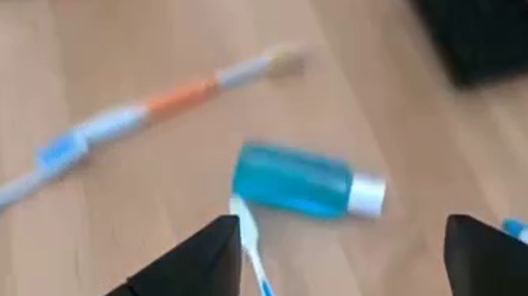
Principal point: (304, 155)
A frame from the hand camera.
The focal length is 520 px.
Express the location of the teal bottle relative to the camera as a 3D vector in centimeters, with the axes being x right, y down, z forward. -0.4, 1.8, 30.8
